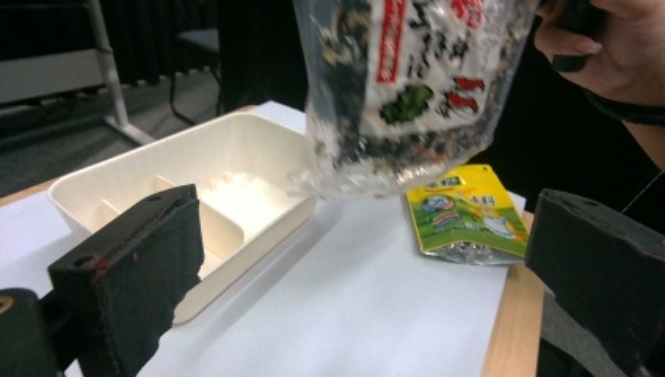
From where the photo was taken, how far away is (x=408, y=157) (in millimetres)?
233

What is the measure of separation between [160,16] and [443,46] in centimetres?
238.0

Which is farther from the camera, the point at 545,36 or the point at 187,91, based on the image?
the point at 187,91

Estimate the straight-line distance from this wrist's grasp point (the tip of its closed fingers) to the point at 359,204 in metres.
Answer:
0.347

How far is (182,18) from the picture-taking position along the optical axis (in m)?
2.175

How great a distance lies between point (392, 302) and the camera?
336 mm

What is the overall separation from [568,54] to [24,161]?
1921mm

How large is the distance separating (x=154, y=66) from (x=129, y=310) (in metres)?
2.514

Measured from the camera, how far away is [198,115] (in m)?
2.023

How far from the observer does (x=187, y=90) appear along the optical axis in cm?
230.6

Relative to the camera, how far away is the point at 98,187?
1.016 feet

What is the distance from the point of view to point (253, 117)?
0.428 metres

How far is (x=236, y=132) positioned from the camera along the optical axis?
43.3cm

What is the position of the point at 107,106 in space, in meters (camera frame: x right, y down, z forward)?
(-1.305, -0.478, 1.968)

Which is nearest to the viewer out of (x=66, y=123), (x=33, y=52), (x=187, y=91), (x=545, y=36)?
(x=545, y=36)

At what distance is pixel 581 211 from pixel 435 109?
0.504 ft

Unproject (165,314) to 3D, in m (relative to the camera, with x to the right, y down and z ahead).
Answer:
(-0.036, 0.027, 0.073)

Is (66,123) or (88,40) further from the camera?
(66,123)

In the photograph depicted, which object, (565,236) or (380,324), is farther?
(380,324)

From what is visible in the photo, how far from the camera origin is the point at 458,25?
193 millimetres

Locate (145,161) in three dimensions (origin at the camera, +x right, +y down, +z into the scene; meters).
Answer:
(-0.187, -0.027, 0.340)

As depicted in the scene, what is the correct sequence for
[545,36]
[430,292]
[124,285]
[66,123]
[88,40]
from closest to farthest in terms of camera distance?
[124,285]
[545,36]
[430,292]
[88,40]
[66,123]

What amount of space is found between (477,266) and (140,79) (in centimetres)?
240.2

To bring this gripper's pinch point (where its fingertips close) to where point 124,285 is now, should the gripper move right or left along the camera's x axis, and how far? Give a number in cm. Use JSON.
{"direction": "left", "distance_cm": 4.7}

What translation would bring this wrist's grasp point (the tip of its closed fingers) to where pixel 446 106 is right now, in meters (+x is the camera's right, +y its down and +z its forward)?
(0.064, -0.060, 0.108)

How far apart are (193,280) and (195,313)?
23.9cm

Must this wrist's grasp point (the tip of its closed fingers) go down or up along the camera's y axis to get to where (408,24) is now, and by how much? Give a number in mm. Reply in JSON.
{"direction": "up", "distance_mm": 95}
